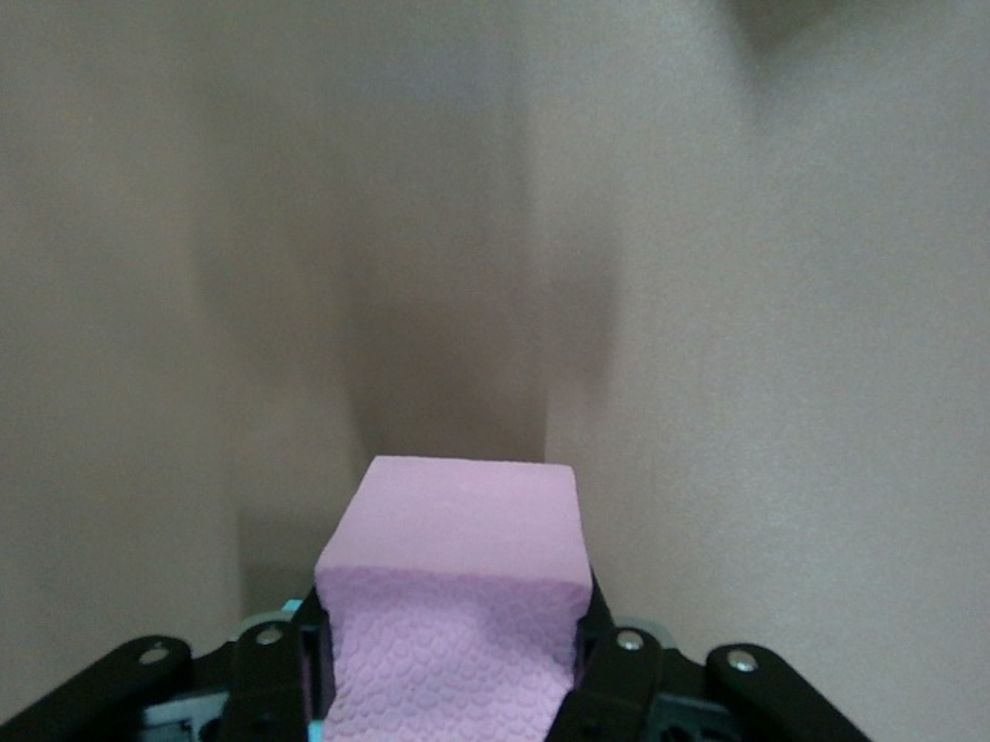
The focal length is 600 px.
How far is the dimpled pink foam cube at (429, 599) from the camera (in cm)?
13.8
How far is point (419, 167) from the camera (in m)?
0.199
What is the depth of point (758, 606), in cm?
21.5
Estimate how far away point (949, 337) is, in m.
0.188
